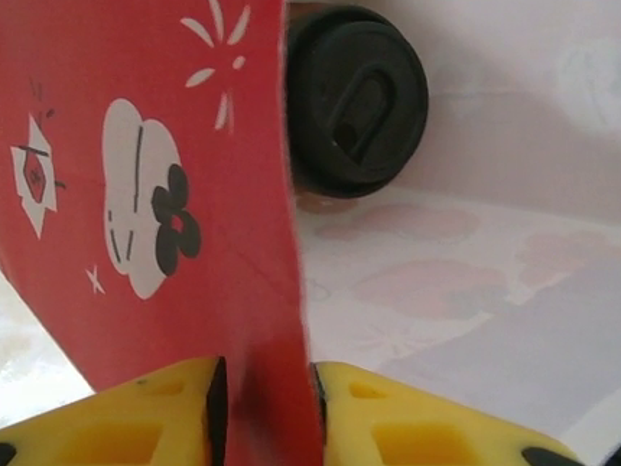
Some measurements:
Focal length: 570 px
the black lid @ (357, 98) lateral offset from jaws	4.0 centimeters right.
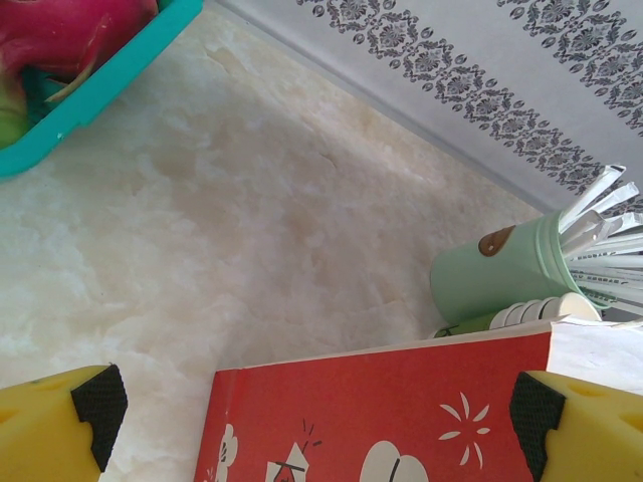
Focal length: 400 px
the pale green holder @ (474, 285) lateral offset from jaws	17.2 centimeters right.
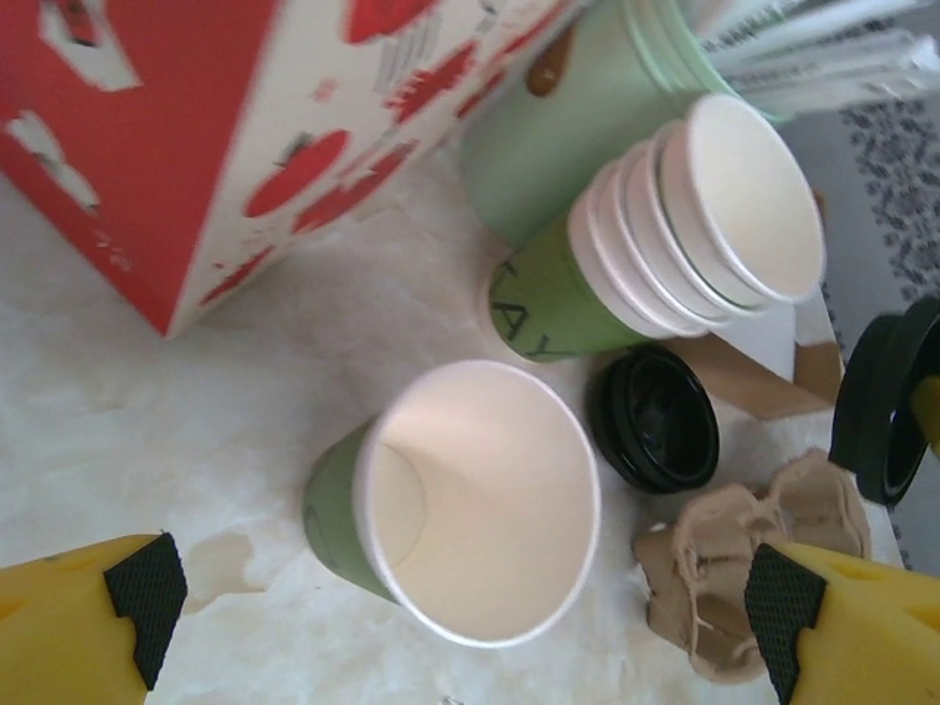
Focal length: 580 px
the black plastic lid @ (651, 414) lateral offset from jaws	11.8 centimeters right.
